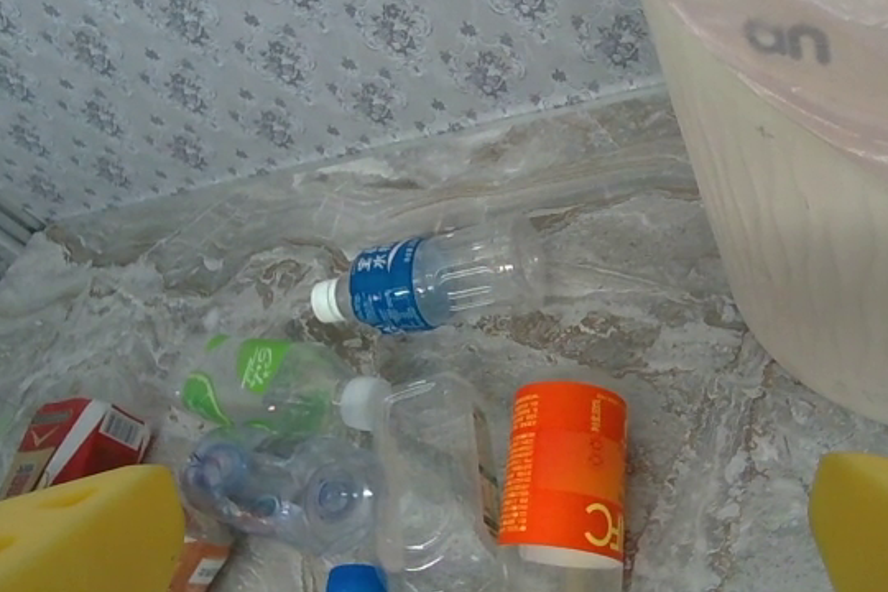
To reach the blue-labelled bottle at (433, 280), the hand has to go left.
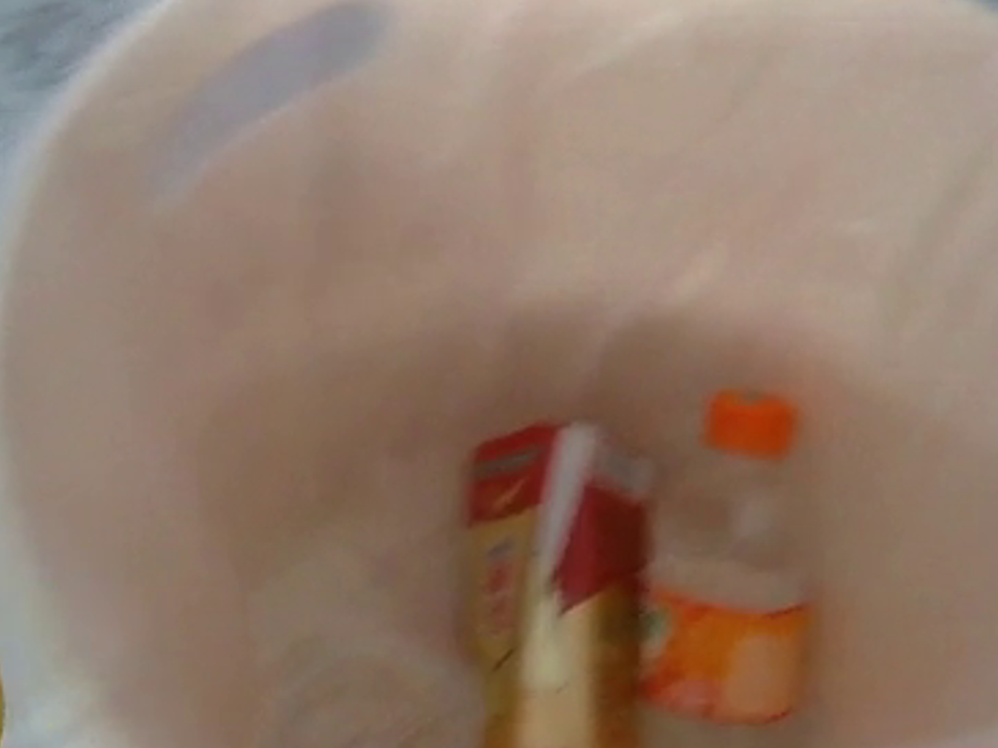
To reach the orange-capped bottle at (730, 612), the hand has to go right.
